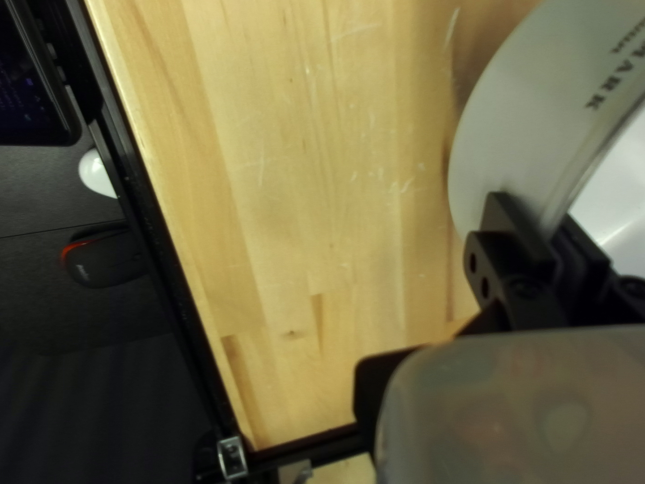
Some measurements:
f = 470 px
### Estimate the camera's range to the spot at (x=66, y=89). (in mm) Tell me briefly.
It's roughly 228 millimetres from the lens.

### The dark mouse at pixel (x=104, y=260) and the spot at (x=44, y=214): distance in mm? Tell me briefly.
My estimate is 76 millimetres.

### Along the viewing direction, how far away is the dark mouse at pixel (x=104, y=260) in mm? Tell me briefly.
That's 517 millimetres.

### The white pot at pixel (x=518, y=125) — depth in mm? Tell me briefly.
148 millimetres or so.

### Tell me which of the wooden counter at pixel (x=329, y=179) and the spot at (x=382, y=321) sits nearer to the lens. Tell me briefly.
Going with the wooden counter at pixel (x=329, y=179).

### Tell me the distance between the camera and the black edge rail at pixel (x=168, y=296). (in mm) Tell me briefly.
It's about 321 millimetres away.

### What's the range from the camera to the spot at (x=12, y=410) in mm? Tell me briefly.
It's about 1016 millimetres away.

